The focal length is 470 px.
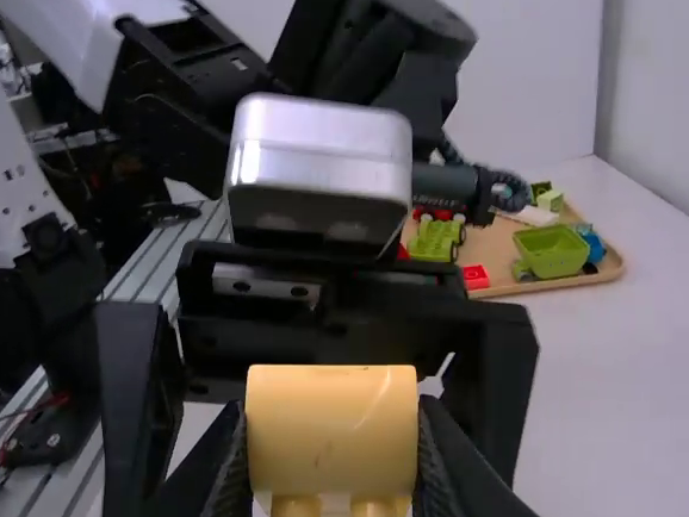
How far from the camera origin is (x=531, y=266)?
20.54 inches

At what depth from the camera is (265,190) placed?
0.102m

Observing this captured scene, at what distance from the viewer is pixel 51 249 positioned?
1.226 ft

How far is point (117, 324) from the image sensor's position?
0.133 metres

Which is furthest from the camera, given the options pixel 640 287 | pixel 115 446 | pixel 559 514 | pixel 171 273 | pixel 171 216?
pixel 171 216

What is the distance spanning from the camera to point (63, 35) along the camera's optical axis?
0.719 ft

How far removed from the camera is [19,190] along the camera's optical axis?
1.143 feet

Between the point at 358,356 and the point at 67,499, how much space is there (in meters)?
0.339

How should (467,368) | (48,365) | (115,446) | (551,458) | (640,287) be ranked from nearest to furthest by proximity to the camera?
(115,446)
(467,368)
(551,458)
(48,365)
(640,287)

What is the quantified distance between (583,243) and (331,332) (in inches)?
17.11

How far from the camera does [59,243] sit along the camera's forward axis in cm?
37.9

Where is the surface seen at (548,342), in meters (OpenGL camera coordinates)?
(0.198, -0.081, -0.457)

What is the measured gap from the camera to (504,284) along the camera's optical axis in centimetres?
54.4

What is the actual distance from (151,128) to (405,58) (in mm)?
123

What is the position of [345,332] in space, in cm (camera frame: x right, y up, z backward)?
(0.0, -2.5, -15.9)

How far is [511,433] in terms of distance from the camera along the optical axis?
5.57 inches

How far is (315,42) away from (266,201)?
4.39 inches

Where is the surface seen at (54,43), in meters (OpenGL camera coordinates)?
(-0.144, 0.107, -0.225)

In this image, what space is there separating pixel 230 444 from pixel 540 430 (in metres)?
0.362

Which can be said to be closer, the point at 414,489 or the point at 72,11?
the point at 414,489

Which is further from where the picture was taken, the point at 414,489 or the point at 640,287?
the point at 640,287

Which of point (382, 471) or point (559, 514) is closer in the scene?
point (382, 471)

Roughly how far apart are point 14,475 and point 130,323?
1.231 feet
